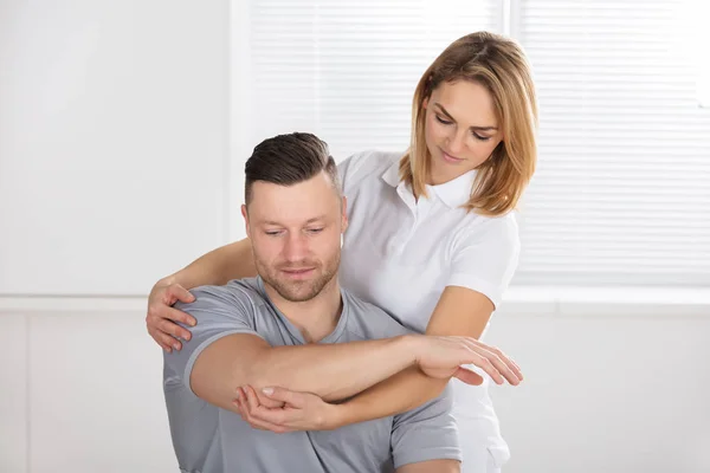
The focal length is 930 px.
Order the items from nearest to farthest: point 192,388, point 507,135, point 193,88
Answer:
point 192,388 → point 507,135 → point 193,88

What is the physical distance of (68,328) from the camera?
3.34m

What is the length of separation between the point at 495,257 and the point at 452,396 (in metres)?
0.28

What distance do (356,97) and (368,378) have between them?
2208mm

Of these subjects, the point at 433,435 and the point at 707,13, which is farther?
the point at 707,13

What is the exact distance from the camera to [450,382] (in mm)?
1715

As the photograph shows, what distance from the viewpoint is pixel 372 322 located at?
1688 millimetres

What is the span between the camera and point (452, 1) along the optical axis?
3469 mm

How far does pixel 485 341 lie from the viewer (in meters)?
3.41

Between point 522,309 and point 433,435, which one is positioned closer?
point 433,435

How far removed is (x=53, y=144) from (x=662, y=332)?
2.26 metres

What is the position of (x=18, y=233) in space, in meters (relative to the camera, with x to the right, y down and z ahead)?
(-1.16, -0.01, 3.22)

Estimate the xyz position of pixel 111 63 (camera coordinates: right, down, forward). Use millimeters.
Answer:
(-825, -588, 3166)

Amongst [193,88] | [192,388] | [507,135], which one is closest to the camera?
[192,388]

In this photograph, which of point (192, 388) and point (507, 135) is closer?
point (192, 388)

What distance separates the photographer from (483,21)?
138 inches

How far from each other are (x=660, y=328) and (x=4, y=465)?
8.01 ft

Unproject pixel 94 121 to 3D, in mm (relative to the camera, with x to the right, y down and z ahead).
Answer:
(-890, -394, 3182)

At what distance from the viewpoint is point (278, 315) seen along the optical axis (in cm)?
163

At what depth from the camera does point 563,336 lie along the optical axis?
3404mm

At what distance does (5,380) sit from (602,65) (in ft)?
8.17

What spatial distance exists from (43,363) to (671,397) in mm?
2295

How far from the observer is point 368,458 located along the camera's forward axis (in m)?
1.57
